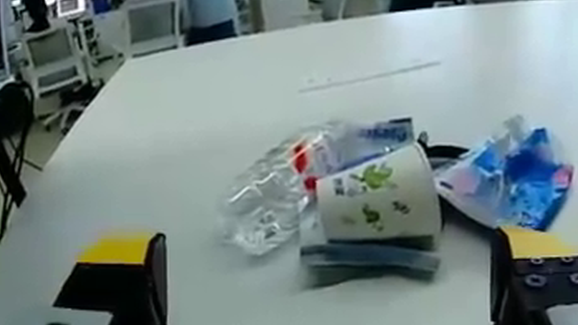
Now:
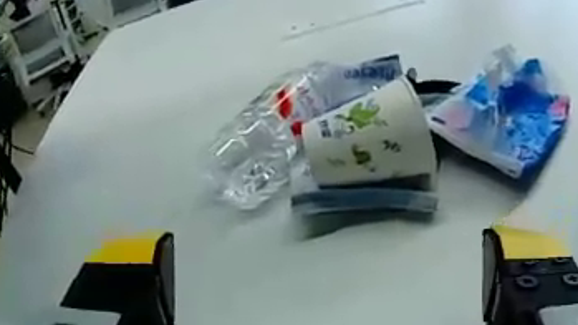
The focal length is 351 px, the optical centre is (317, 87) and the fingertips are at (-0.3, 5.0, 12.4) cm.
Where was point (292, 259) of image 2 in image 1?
[298, 306]
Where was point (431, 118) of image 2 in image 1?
[439, 182]
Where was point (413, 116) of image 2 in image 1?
[422, 182]
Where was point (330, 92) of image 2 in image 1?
[344, 149]
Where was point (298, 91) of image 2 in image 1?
[314, 147]
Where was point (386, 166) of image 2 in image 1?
[393, 226]
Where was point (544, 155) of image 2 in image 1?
[544, 221]
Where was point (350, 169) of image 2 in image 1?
[359, 227]
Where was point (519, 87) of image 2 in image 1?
[525, 156]
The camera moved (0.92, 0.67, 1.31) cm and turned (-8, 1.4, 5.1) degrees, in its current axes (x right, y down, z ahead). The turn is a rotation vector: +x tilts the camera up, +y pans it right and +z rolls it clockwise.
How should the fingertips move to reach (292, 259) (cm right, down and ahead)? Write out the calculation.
In image 1: (298, 306)
Lens distortion: too large to triangulate
Depth: about 21.9 cm
Right of the camera: about -1.7 cm
Down from the camera: about 11.8 cm
From the fingertips = (right, down, depth) - fingertips = (-1.7, 11.8, 21.9) - (-0.3, 5.0, 12.4) = (-1.4, 6.8, 9.5) cm
Between the fingers? no
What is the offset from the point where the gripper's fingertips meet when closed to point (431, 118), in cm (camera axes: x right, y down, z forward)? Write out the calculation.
In image 1: (439, 182)
Lens distortion: small
With the camera's turn undone = (439, 182) rotated by (8, -1.4, -5.1) degrees = (432, 120)
Disparity in y = 120 - 118 = 2 px, too small to triangulate
Depth: about 27.0 cm
Right of the camera: about 9.1 cm
Down from the camera: about 2.5 cm
From the fingertips = (right, down, depth) - fingertips = (9.1, 2.5, 27.0) - (-0.3, 5.0, 12.4) = (9.4, -2.5, 14.6) cm
Between the fingers? no
